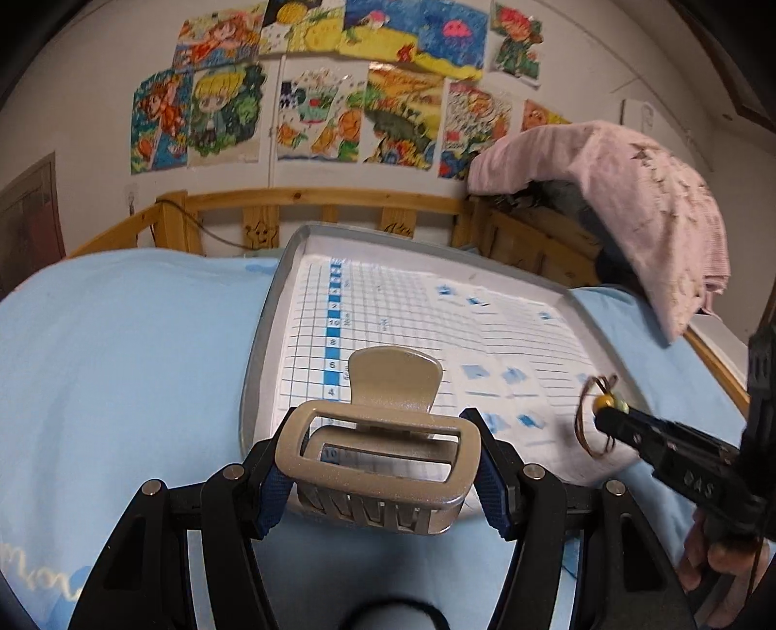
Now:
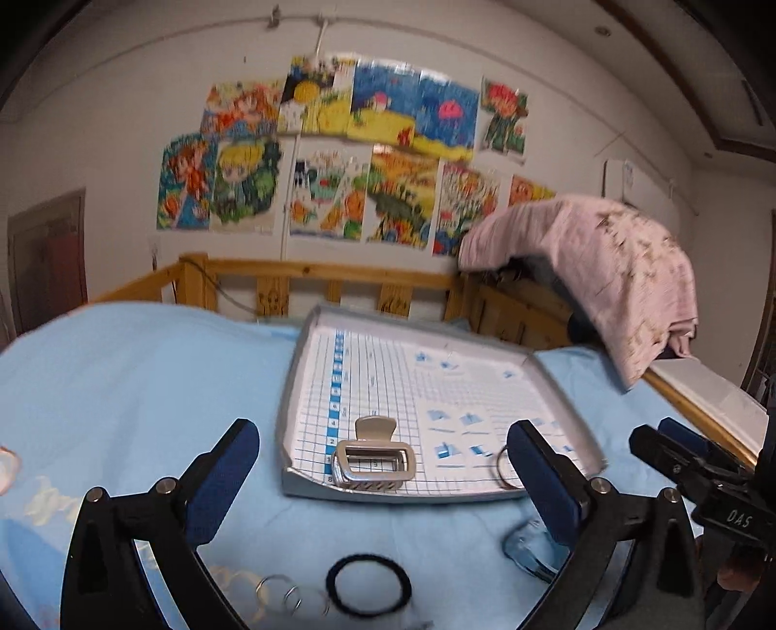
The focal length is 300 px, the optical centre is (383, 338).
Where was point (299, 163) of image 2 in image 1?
[286, 84]
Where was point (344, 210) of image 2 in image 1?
[338, 130]
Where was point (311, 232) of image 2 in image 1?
[301, 156]
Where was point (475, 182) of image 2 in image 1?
[484, 103]
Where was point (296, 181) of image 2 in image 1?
[283, 102]
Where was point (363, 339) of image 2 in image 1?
[368, 268]
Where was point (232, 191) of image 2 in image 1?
[211, 120]
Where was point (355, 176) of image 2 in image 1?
[350, 94]
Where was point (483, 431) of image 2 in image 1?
[531, 392]
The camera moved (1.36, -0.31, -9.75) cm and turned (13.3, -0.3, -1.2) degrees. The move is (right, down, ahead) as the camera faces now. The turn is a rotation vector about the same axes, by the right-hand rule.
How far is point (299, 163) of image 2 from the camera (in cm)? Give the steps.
Same point in image 1: (286, 84)
Lens distortion: too large to triangulate
Depth ≈ 89.9 cm
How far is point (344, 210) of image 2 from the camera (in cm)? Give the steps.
Same point in image 1: (338, 130)
Lens distortion: too large to triangulate
Depth ≈ 100.1 cm
